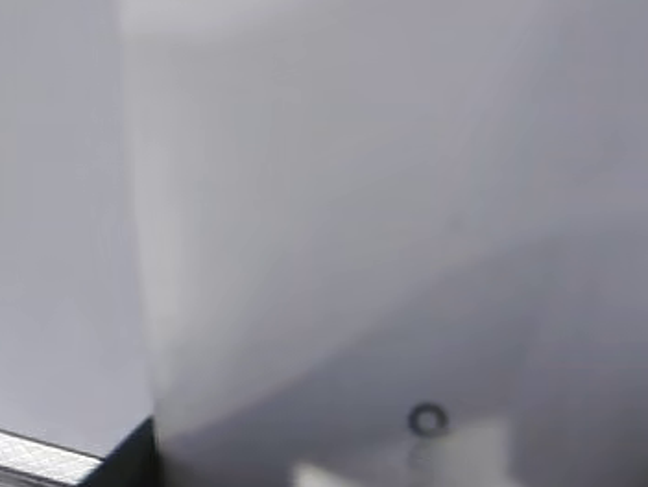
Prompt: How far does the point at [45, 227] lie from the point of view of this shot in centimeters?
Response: 24.2 cm.

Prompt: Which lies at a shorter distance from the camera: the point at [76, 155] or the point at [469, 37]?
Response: The point at [469, 37].

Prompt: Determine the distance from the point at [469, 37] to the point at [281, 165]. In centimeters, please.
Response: 2.1 cm.

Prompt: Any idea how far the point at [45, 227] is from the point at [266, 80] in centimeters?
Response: 16.9 cm.

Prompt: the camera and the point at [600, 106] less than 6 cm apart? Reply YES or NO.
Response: NO.

